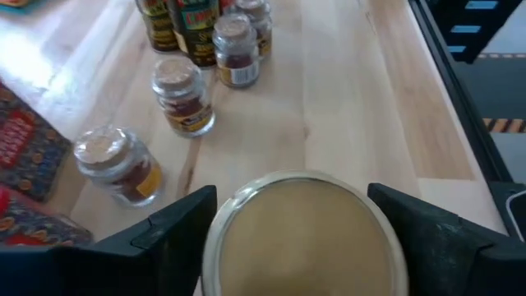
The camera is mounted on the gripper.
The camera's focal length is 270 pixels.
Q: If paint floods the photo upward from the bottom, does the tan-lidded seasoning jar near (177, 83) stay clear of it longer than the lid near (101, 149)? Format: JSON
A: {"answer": "yes"}
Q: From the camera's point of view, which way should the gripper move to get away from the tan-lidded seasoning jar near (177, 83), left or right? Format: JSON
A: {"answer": "right"}
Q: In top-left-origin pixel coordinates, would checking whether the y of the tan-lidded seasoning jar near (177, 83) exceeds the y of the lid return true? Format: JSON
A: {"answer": "no"}
